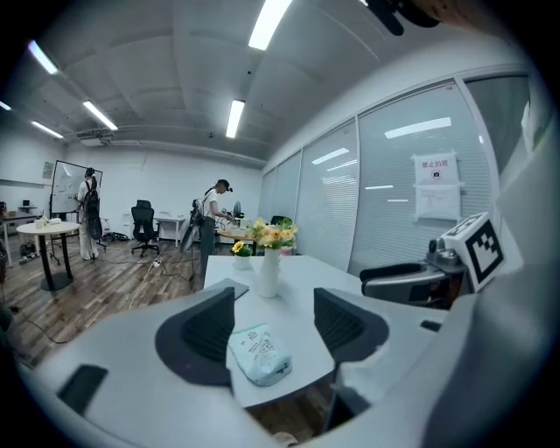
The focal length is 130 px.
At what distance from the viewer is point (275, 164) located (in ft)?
10.162

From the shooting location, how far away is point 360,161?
44.00 inches

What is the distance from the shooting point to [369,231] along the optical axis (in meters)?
1.019

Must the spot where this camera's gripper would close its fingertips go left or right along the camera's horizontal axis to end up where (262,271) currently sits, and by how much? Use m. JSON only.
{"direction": "left", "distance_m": 0.085}

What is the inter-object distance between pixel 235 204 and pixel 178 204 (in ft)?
5.169

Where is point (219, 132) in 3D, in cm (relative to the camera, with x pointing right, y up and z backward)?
(-151.0, 227.5, -277.0)

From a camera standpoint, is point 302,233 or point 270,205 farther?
point 270,205

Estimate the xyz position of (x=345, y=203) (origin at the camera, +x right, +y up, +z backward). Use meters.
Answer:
(0.681, 0.202, -1.277)

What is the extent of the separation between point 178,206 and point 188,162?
4.167 ft

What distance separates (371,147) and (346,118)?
1.813 ft

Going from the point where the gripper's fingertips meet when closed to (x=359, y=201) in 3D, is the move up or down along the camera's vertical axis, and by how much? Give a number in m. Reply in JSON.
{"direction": "up", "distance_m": 0.256}

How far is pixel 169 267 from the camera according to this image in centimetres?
184.9

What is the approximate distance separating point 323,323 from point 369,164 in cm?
140.3

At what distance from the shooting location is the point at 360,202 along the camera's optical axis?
1.126 meters

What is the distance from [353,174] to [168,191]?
4084 millimetres

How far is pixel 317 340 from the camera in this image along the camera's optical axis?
12.75 inches

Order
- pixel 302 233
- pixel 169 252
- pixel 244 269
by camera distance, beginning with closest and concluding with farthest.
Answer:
pixel 244 269, pixel 302 233, pixel 169 252

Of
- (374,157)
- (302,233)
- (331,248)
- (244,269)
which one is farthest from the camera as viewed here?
(302,233)

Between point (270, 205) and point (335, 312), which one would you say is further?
point (270, 205)

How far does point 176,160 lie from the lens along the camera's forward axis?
2.886 m

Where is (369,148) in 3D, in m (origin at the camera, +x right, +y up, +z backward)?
(0.868, 0.719, -1.025)

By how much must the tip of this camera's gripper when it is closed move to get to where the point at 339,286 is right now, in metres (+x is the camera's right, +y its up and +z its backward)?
(0.354, -0.334, -0.606)

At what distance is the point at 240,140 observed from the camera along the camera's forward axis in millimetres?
3136

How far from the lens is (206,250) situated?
5.841 feet

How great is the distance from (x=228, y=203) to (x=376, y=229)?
357.3cm

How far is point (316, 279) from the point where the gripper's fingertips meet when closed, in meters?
0.798

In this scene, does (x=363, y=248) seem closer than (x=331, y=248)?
Yes
